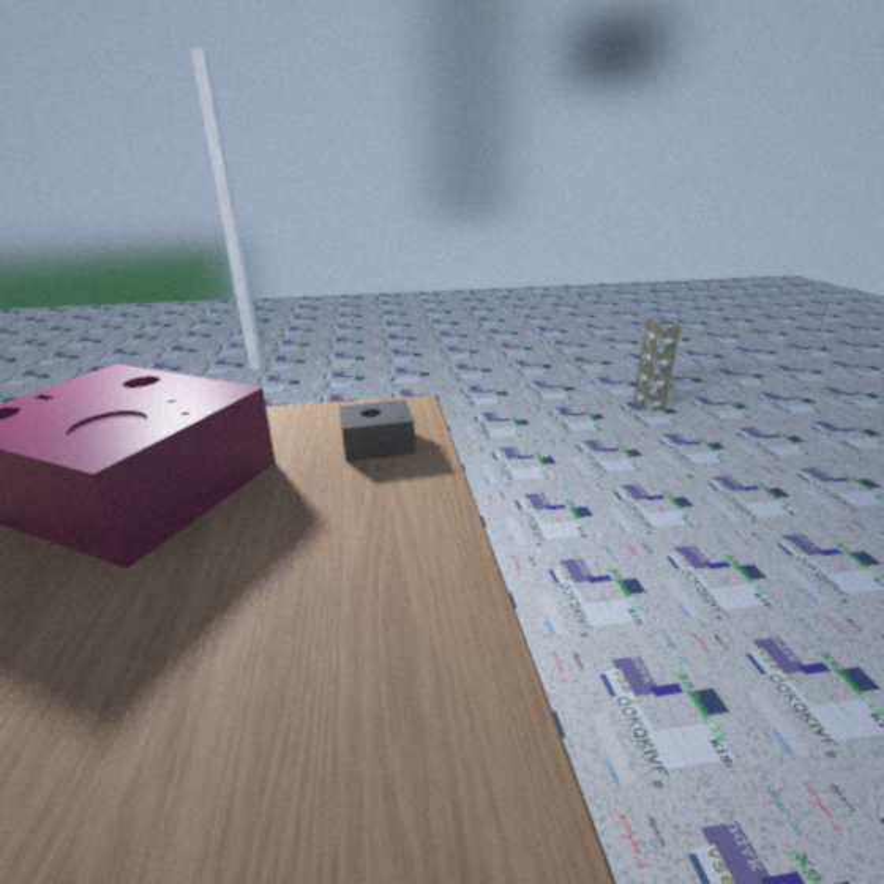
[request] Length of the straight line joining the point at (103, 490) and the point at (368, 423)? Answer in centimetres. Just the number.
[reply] 20.5
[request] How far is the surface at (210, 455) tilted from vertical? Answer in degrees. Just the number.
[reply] 0
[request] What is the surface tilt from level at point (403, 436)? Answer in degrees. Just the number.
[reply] 90
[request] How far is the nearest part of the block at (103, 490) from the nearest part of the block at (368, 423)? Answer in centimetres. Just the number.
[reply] 6.0
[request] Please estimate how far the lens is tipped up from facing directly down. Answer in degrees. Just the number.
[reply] 63
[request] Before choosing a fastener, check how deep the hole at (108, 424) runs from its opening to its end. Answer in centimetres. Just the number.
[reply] 0.3
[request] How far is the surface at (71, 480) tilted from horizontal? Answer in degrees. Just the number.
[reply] 90
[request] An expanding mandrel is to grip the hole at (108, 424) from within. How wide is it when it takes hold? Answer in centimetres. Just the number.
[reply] 5.1
